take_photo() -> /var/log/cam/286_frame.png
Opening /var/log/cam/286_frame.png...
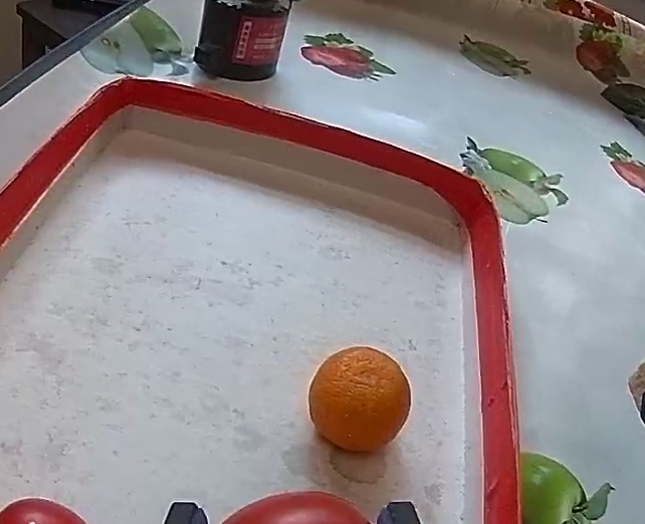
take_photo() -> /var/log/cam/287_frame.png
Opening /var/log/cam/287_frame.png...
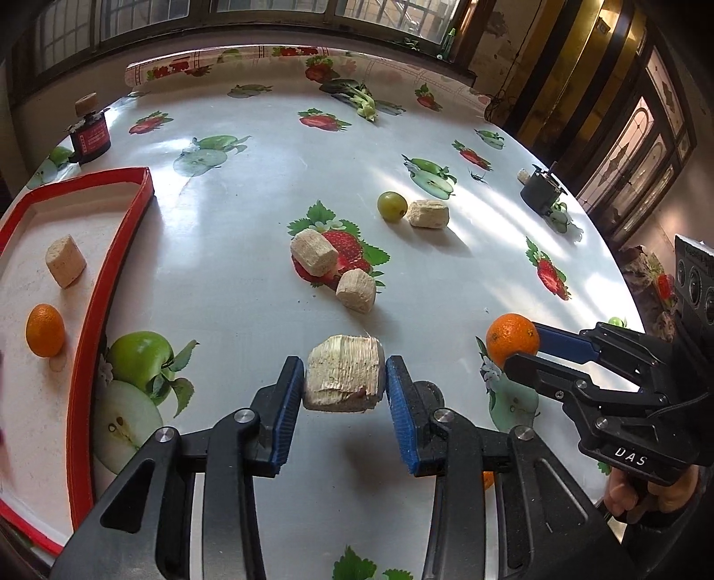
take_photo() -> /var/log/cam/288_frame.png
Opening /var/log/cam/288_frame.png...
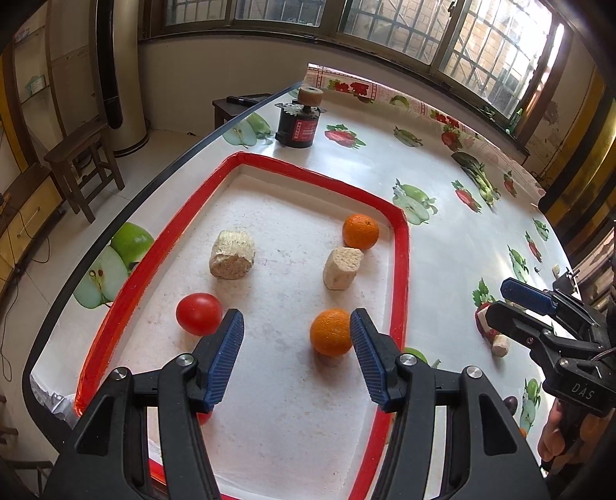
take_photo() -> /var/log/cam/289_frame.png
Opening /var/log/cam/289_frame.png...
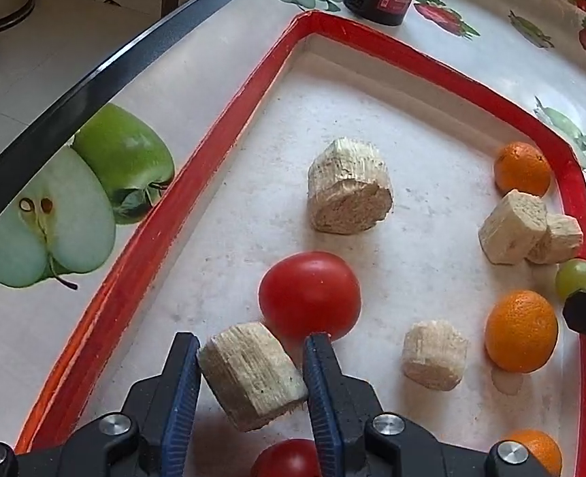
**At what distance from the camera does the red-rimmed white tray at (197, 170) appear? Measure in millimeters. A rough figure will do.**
~150 millimetres.

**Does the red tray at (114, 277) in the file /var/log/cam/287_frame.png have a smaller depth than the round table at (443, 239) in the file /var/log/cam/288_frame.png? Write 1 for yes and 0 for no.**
1

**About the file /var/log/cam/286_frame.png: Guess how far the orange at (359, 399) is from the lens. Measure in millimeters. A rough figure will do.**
~194 millimetres.

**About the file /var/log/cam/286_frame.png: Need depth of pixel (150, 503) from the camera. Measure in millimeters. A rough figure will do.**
~174 millimetres.

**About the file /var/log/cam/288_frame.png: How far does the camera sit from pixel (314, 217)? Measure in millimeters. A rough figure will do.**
~250 millimetres.

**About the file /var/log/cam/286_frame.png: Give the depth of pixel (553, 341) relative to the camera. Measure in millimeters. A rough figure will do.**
~289 millimetres.

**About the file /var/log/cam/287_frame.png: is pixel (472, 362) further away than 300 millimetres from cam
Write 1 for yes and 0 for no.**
0

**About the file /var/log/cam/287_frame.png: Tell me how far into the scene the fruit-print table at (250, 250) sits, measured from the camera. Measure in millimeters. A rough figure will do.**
~191 millimetres.

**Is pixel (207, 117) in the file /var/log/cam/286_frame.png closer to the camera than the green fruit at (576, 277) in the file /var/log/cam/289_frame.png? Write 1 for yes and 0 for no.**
0

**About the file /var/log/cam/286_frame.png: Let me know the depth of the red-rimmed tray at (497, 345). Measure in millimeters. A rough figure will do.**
~238 millimetres.

